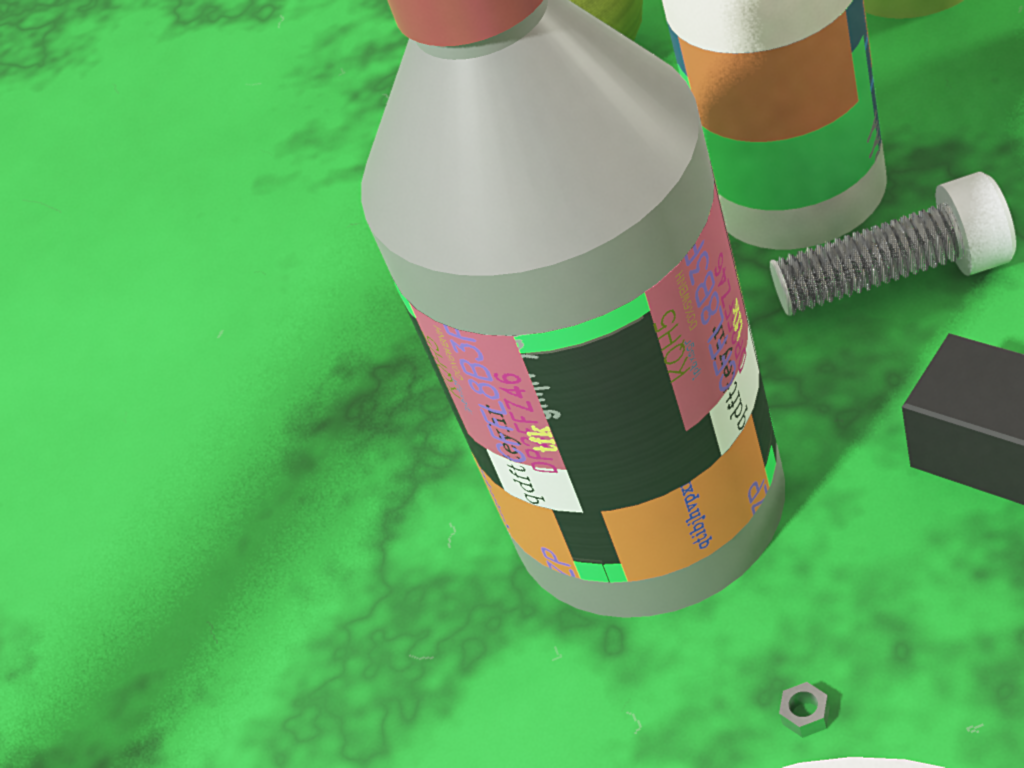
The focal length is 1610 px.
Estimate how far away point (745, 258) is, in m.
0.45
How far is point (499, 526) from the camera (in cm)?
41.1
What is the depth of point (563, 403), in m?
0.33
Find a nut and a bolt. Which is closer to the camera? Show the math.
Nut: pixel (803, 697), depth ~ 35.3 cm
Bolt: pixel (904, 246), depth ~ 41.5 cm
Comparison: 35.3 < 41.5
Answer: nut
